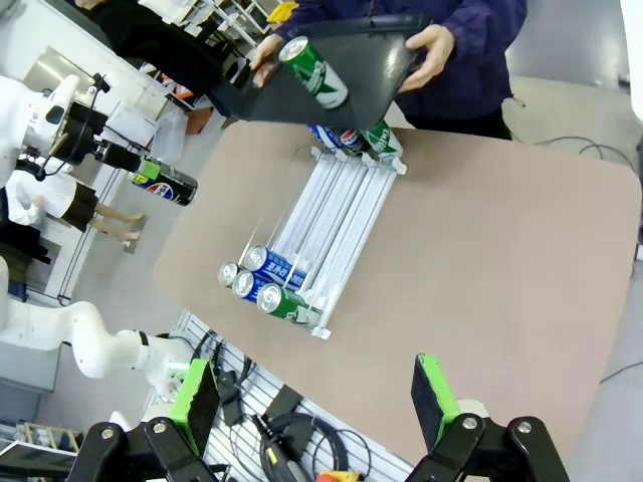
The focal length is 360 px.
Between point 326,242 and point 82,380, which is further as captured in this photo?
point 82,380

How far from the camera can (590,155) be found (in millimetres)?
1289

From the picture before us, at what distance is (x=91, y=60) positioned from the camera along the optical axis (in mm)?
3125

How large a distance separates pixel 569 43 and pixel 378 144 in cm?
178.4

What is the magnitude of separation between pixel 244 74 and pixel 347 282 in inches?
109.28

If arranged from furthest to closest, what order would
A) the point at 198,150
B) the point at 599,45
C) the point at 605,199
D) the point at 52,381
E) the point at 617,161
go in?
the point at 52,381
the point at 198,150
the point at 599,45
the point at 617,161
the point at 605,199

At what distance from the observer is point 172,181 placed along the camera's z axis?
1.780ft

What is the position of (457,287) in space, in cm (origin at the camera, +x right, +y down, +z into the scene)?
(22.5, 6.4, 58.3)

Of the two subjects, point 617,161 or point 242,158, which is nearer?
point 242,158

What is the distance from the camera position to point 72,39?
2879 millimetres

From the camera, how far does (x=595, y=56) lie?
1.379 meters

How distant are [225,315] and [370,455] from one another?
46.4 centimetres

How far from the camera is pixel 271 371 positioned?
0.722m

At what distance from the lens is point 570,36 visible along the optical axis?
4.916 ft

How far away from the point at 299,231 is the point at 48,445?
3.434 m

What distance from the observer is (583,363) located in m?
0.427

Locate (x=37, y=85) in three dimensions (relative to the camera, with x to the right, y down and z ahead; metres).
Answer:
(-3.056, -1.757, 2.786)

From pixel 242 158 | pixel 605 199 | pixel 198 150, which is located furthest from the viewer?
pixel 198 150

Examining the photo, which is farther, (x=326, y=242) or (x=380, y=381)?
(x=326, y=242)

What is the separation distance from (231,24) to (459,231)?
111.94 inches

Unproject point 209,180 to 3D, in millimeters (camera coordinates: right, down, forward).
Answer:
(-359, -220, 1116)

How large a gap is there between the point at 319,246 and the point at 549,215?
0.450m

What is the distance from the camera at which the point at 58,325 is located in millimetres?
719
